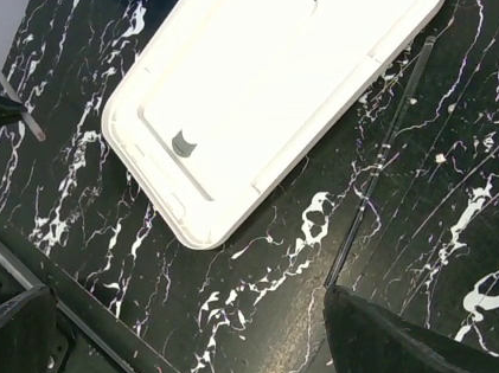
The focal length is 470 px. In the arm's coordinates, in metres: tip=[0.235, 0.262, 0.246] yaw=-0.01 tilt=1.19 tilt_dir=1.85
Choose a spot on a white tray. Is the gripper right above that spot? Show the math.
White tray: pixel (277, 38)
Where the gripper would land: (384, 324)
Gap right in the image ≈ -0.062 m
Gap up in the image ≈ 0.250 m
Image right, in the arm's axes = (cos(yaw), sin(yaw)) = (cos(-0.01), sin(-0.01)) = (1.000, -0.010)
Image up, in the arm's axes = (-sin(yaw), cos(yaw)) = (0.010, 1.000)
Move = gap right * image right + gap up * image up = -0.062 * (1.000, -0.010) + 0.250 * (0.010, 1.000) = (-0.059, 0.251) m
New position = tip + move = (0.235, 0.262) + (-0.059, 0.251) = (0.176, 0.513) m
Length of the move = sqrt((-0.059)^2 + 0.251^2) = 0.258 m
Lined up (within 0.02 m)? 0.258 >= 0.02, so no
